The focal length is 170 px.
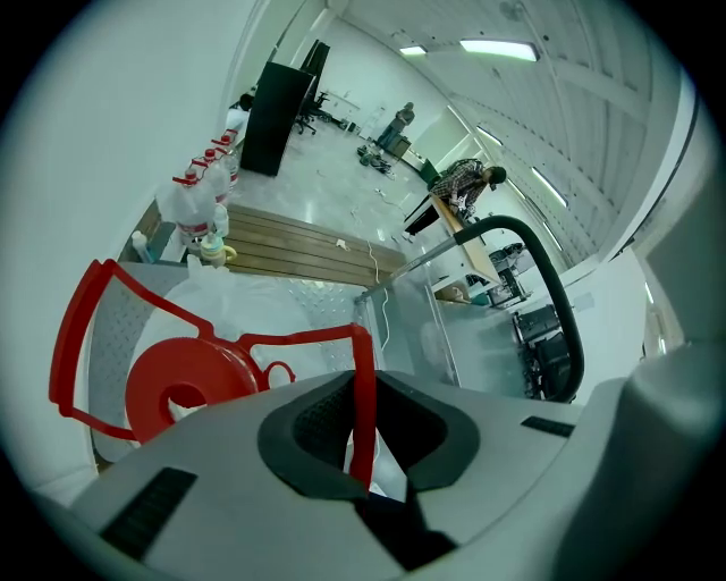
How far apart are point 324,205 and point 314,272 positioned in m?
0.999

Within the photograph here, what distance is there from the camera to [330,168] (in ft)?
7.250

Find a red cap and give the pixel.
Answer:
(182, 392)

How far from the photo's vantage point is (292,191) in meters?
1.551

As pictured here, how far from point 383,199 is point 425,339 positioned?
2723 millimetres

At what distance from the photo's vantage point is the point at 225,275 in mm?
501

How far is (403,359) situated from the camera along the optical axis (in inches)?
39.99

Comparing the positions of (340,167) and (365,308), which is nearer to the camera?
(365,308)

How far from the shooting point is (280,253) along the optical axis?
104.6cm

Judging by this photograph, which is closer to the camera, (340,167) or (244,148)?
(244,148)

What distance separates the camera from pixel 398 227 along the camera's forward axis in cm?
243.2

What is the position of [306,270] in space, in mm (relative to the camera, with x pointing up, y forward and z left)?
(129, 1100, 367)

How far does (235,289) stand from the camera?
502mm

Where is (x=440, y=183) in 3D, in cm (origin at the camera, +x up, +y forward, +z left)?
(122.9, 168.1, -90.2)

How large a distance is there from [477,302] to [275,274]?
2.716 meters

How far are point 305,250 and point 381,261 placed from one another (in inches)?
29.96

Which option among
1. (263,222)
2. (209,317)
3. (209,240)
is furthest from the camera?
(263,222)

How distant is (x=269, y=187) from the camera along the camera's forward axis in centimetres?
140.2
